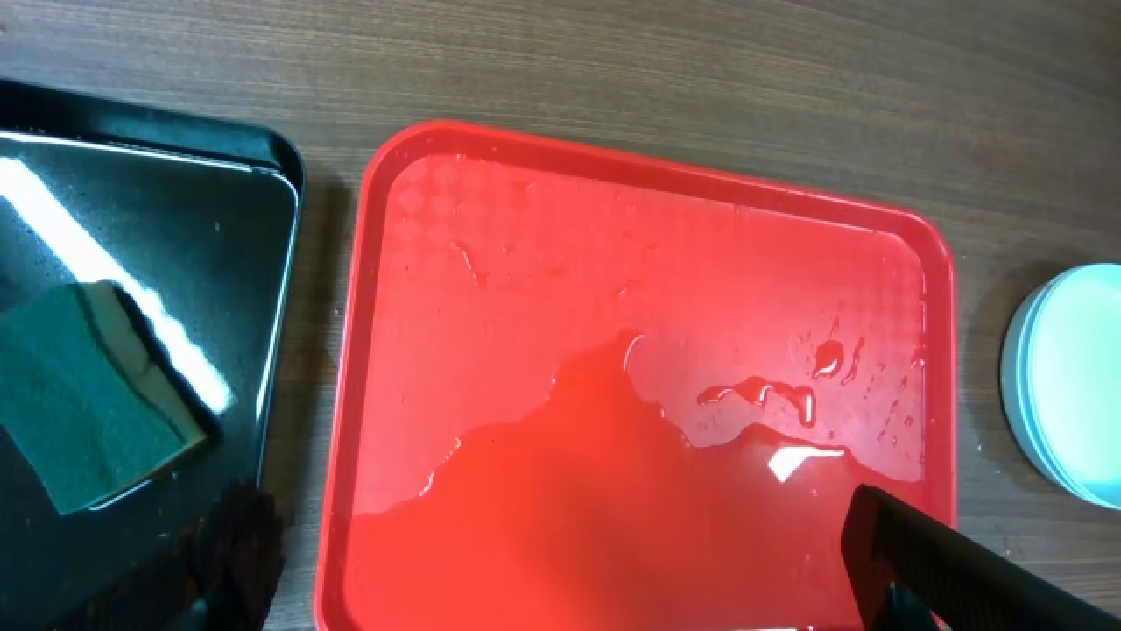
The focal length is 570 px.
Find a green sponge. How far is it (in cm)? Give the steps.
Location: (98, 423)
Edge pixels: (30, 303), (134, 484)
Size in pixels = sqrt((134 - 30)**2 + (484 - 303)**2) = 209 px
Actual size ~ 9.0 cm
Depth = focal length * actual size / size in pixels = 570 * 9.0 / 209 = 24.5 cm
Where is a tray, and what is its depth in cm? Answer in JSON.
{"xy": [652, 333], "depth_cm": 35.0}
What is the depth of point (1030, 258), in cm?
44.6
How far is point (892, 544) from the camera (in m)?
0.080
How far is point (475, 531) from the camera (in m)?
0.312
